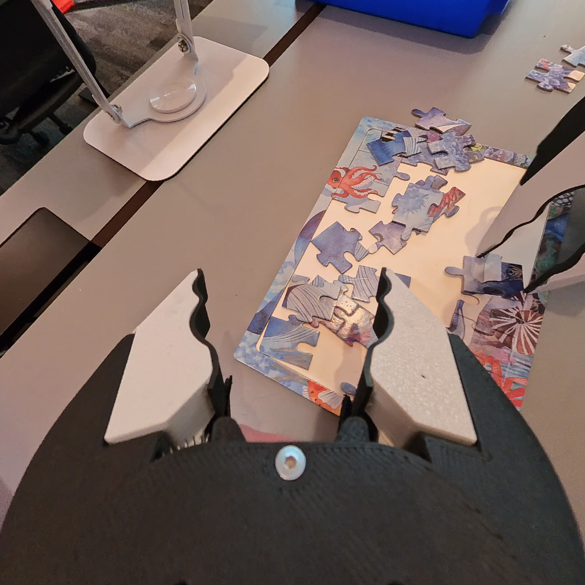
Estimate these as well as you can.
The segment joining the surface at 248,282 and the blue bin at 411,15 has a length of 401mm.
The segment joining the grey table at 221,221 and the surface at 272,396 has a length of 182mm.
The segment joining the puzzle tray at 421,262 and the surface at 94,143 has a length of 414mm.
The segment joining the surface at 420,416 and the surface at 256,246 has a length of 213mm.
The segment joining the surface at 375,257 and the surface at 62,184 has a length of 383mm.
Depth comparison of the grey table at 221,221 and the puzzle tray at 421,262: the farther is the grey table.
